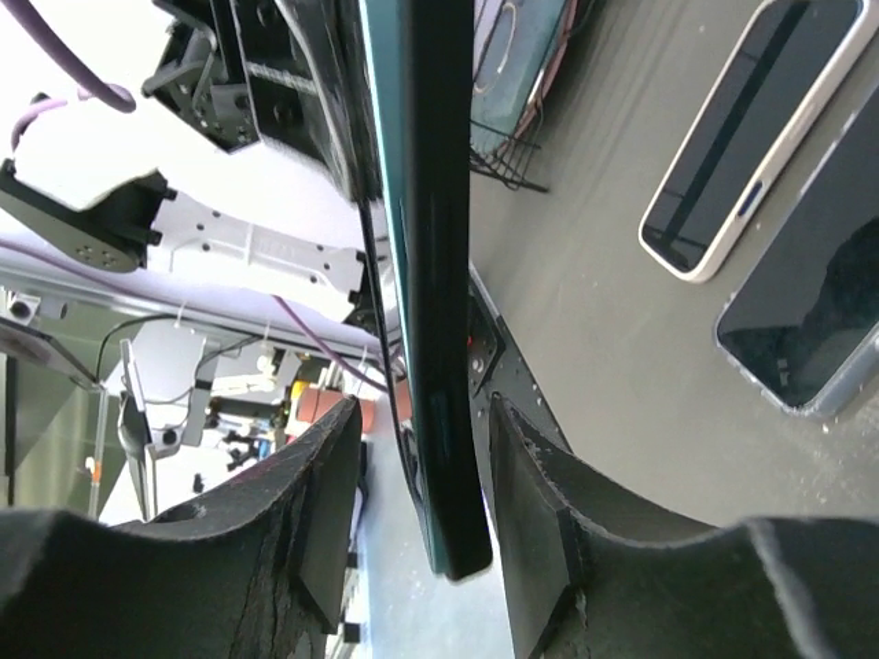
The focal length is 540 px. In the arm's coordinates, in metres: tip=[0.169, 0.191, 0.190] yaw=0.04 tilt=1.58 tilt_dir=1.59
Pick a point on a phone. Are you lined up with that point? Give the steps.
Phone: pixel (798, 48)
Where the gripper would land if it went straight down: (860, 510)
Gap right in the picture: about 0.091 m, ignoring height (the point only appears left of the landing spot because of the viewpoint)
Gap up in the picture: about 0.199 m
Picture right, in the arm's axes = (cos(yaw), sin(yaw)) = (cos(0.04), sin(0.04)) = (0.999, 0.040)
Picture up, in the arm's axes = (-sin(yaw), cos(yaw)) = (-0.040, 0.999)
Move = gap right * picture right + gap up * picture up = 0.091 * (0.999, 0.040) + 0.199 * (-0.040, 0.999) = (0.083, 0.202) m
Target = tip + move = (0.169, 0.191) + (0.083, 0.202) = (0.252, 0.393) m
Length of the move = sqrt(0.083^2 + 0.202^2) = 0.218 m
Lined up (within 0.02 m)? 0.218 >= 0.02, so no
